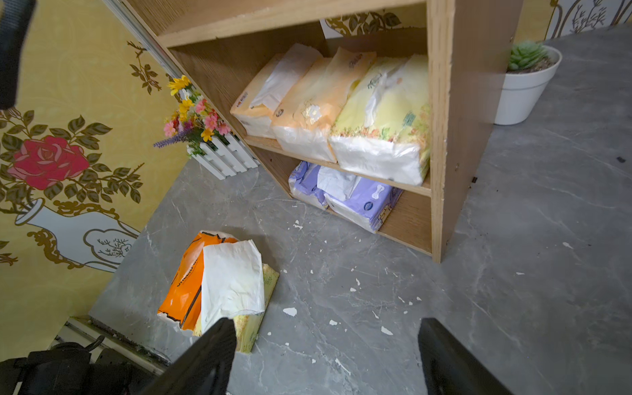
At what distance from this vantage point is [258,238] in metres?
0.480

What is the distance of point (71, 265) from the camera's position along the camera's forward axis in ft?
1.935

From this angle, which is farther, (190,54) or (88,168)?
(88,168)

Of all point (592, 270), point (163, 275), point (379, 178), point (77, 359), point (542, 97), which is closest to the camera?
point (379, 178)

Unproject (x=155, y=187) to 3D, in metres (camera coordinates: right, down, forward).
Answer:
(-0.514, -0.029, 0.747)

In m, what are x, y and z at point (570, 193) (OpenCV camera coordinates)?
(0.360, -0.005, 0.309)

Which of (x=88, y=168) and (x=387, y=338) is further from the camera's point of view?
(x=88, y=168)

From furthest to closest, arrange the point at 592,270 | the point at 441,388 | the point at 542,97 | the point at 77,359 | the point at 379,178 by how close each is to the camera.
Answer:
the point at 542,97 > the point at 77,359 > the point at 592,270 > the point at 379,178 > the point at 441,388

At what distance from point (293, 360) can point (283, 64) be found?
0.401 meters

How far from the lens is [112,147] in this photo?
662mm

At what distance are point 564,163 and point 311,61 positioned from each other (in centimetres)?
40.3

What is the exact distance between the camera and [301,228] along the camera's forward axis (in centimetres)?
45.2

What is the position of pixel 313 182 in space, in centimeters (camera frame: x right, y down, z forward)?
(-0.2, -2.5, 42.2)

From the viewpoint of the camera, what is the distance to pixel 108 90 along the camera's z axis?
65.9cm

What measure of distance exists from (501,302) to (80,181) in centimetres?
91.2

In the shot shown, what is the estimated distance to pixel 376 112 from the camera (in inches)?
7.82

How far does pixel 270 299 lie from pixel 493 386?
0.381 meters

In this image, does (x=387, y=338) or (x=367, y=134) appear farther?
(x=387, y=338)

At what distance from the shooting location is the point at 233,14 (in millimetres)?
182

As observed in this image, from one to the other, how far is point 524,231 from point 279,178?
40.5 centimetres

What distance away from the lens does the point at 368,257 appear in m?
0.371

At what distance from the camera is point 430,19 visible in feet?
0.347

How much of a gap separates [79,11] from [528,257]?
3.550 feet
